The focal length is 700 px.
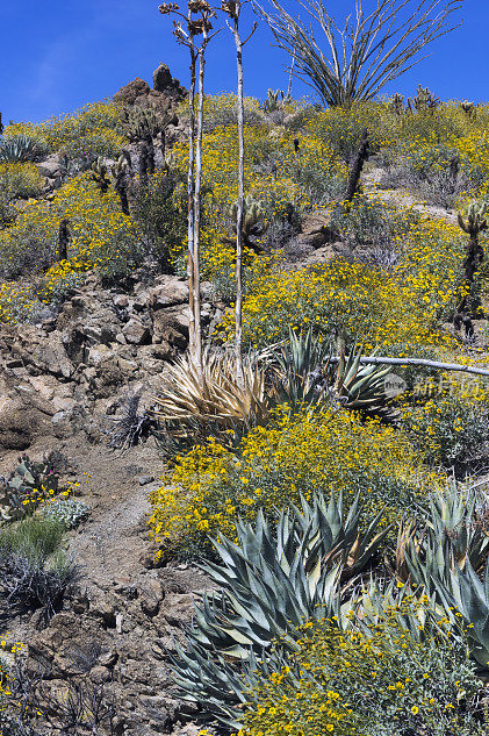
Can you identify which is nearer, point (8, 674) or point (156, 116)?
point (8, 674)

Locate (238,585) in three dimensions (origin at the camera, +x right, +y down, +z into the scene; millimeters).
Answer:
(-44, 1675, 5369)

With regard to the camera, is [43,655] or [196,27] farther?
[196,27]

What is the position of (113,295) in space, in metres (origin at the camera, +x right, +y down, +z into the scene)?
(-2.27, -1.24, 12.23)

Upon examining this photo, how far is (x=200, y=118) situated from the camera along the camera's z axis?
9100 mm

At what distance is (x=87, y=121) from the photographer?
947 inches

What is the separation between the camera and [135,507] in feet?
26.9

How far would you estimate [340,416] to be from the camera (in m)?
7.63

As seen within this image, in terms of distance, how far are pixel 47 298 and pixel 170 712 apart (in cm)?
886

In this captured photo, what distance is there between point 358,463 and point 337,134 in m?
14.3

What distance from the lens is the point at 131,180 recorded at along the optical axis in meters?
16.7

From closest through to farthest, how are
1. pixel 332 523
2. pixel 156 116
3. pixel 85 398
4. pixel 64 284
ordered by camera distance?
pixel 332 523 → pixel 85 398 → pixel 64 284 → pixel 156 116

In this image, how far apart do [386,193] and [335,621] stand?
44.1ft

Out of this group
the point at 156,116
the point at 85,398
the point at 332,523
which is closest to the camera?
the point at 332,523

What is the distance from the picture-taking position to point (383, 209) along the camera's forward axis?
47.9ft

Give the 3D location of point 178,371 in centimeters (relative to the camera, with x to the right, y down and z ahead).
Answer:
(-83, 5, 882)

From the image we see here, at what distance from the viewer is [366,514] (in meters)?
6.38

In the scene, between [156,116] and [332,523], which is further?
[156,116]

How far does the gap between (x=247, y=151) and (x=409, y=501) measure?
13768 mm

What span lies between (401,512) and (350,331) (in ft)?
13.8

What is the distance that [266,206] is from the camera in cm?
1434

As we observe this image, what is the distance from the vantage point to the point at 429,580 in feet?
16.7

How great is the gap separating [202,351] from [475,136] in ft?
38.0
